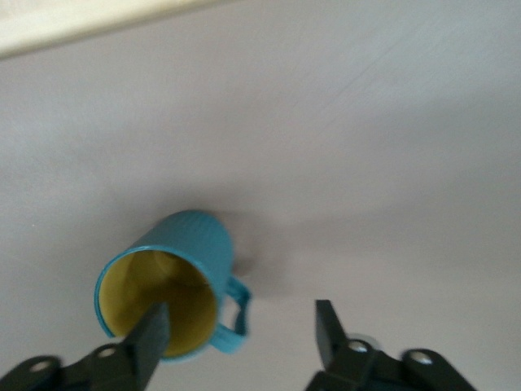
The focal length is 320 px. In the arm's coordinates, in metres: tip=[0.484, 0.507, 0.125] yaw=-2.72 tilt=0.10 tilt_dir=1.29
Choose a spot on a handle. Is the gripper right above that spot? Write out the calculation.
Handle: pixel (226, 340)
Where the gripper would land: (258, 234)
Error right in the image: about -0.019 m
Error up in the image: about -0.055 m
Image right, in the arm's axes = (cos(yaw), sin(yaw)) = (cos(-2.72), sin(-2.72)) = (-0.912, -0.409)
Image up, in the arm's axes = (-sin(yaw), cos(yaw)) = (0.409, -0.912)
Move = error right * image right + error up * image up = -0.019 * (-0.912, -0.409) + (-0.055) * (0.409, -0.912) = (-0.005, 0.058) m
New position = tip + move = (0.484, 0.507) + (-0.005, 0.058) = (0.479, 0.565) m
Distance to move = sqrt((-0.005)^2 + 0.058^2) = 0.058 m
Lined up (within 0.02 m)? 0.058 >= 0.02, so no
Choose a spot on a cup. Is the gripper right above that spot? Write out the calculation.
Cup: pixel (177, 265)
Where the gripper would land: (258, 234)
Error right in the image: about -0.072 m
Error up in the image: about -0.023 m
Image right, in the arm's axes = (cos(yaw), sin(yaw)) = (cos(-2.72), sin(-2.72)) = (-0.912, -0.409)
Image up, in the arm's axes = (-sin(yaw), cos(yaw)) = (0.409, -0.912)
Move = error right * image right + error up * image up = -0.072 * (-0.912, -0.409) + (-0.023) * (0.409, -0.912) = (0.056, 0.050) m
New position = tip + move = (0.484, 0.507) + (0.056, 0.050) = (0.540, 0.557) m
Distance to move = sqrt(0.056^2 + 0.050^2) = 0.075 m
Lined up (within 0.02 m)? 0.075 >= 0.02, so no
